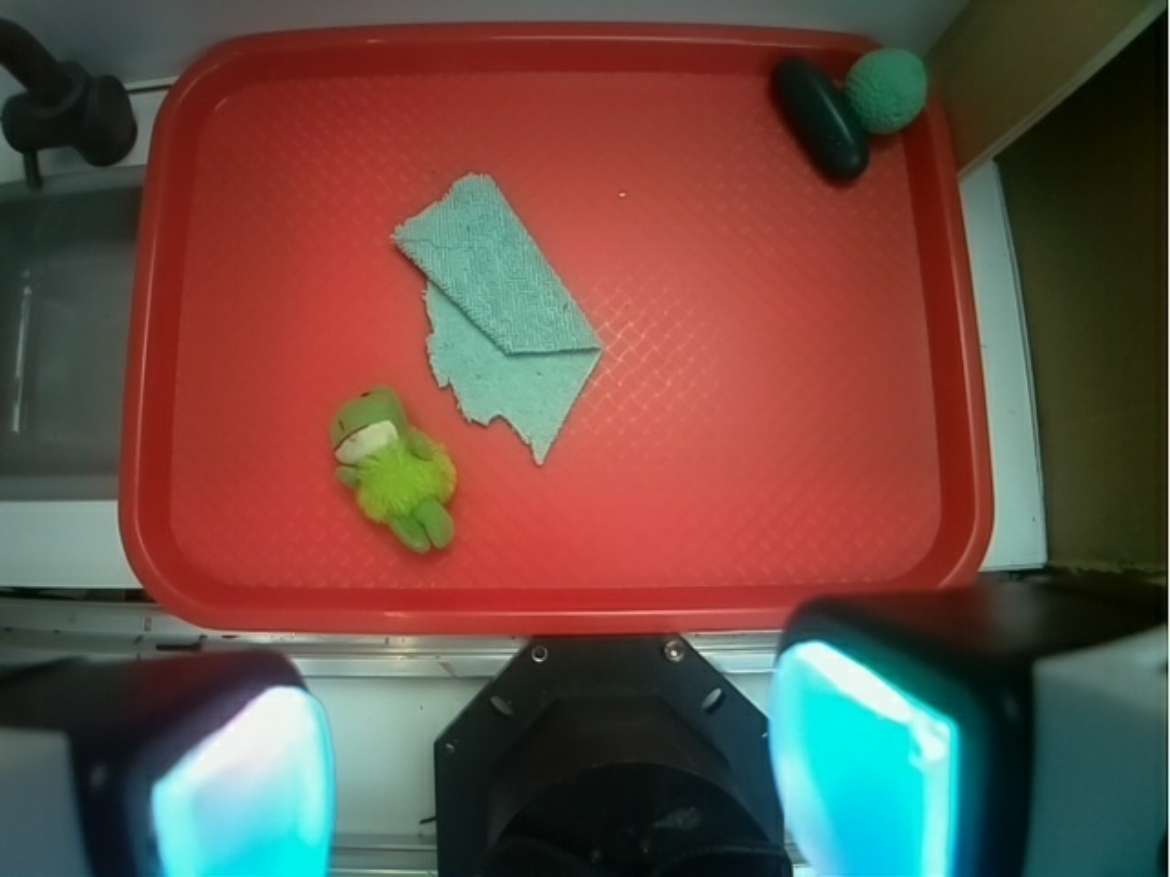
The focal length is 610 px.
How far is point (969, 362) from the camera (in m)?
0.276
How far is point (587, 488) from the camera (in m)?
0.281
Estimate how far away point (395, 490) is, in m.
0.250
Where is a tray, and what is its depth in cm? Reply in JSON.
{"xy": [787, 366], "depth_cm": 28.6}
